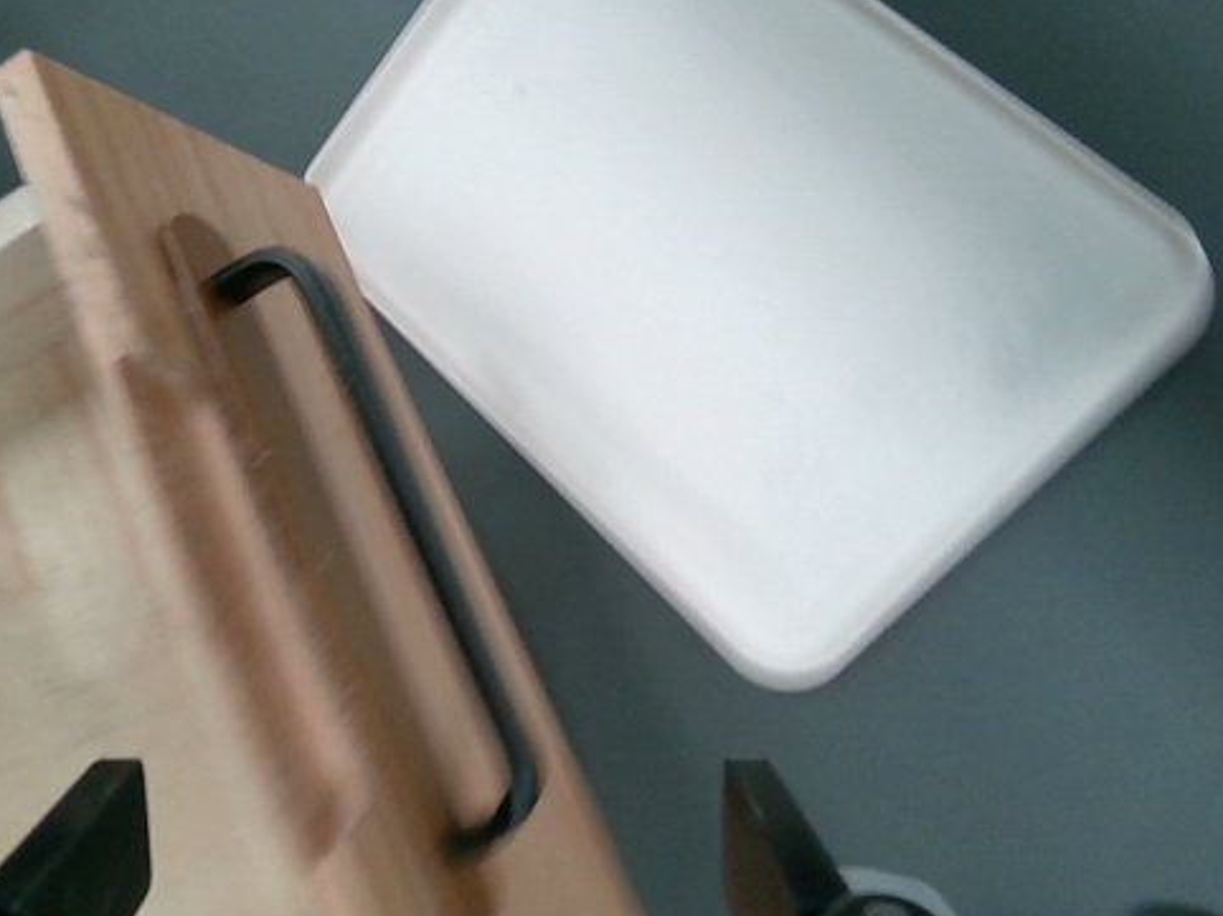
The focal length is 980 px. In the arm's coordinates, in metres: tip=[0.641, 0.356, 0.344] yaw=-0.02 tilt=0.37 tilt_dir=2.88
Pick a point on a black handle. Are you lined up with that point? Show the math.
Black handle: pixel (257, 272)
Where the gripper would land: (721, 517)
Gap right in the image ≈ -0.072 m
Gap up in the image ≈ 0.092 m
Image right, in the arm's axes = (cos(yaw), sin(yaw)) = (cos(-0.02), sin(-0.02)) = (1.000, -0.020)
Image up, in the arm's axes = (-sin(yaw), cos(yaw)) = (0.020, 1.000)
Move = gap right × image right + gap up × image up = -0.072 × (1.000, -0.020) + 0.092 × (0.020, 1.000) = (-0.070, 0.093) m
Goal = tip + move = (0.641, 0.356) + (-0.070, 0.093) = (0.571, 0.449) m
Length of the move = √((-0.070)² + 0.093²) = 0.116 m
Lined up (within 0.02 m)? 0.116 ≥ 0.02, so no
